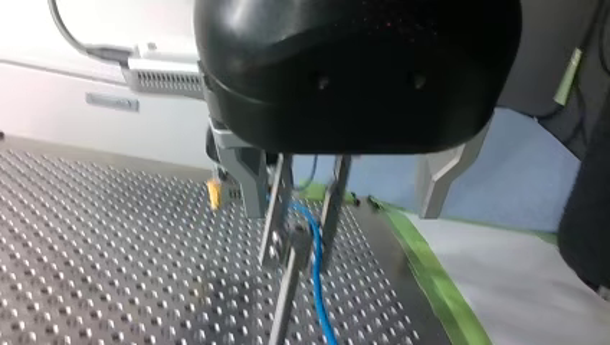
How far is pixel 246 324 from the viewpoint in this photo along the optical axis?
32.4 centimetres

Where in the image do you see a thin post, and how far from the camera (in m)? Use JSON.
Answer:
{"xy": [285, 288], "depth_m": 0.205}

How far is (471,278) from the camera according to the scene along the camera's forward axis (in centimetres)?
49.1

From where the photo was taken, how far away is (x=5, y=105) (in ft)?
3.284

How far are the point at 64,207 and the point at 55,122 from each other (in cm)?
69.9

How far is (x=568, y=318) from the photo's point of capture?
0.457 metres

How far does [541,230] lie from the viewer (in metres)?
0.741

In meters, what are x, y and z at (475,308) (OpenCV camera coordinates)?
(0.161, 0.119, 0.426)

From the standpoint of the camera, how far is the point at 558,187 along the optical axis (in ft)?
2.823

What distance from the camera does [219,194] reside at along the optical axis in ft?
1.334

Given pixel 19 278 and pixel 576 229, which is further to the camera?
pixel 576 229

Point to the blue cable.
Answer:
(317, 252)

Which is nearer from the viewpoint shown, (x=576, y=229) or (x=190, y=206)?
(x=190, y=206)

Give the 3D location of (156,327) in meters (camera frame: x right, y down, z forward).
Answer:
(-0.106, 0.097, 0.301)

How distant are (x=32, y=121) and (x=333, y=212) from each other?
1065 millimetres

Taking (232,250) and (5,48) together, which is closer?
(232,250)

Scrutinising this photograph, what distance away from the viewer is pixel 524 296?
47.9 cm

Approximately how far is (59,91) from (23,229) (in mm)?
743

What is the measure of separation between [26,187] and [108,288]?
211mm
